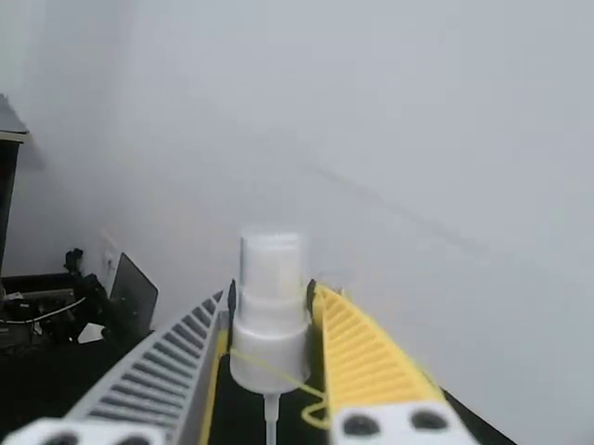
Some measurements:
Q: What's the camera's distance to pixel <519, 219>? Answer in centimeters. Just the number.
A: 49.2
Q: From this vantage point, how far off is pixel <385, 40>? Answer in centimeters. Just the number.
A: 58.9
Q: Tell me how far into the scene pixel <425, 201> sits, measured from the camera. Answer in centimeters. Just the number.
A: 55.9
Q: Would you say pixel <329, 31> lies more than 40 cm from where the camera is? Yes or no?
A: yes
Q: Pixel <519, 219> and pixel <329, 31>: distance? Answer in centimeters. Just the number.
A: 38.6
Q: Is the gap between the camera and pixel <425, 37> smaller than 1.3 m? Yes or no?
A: yes
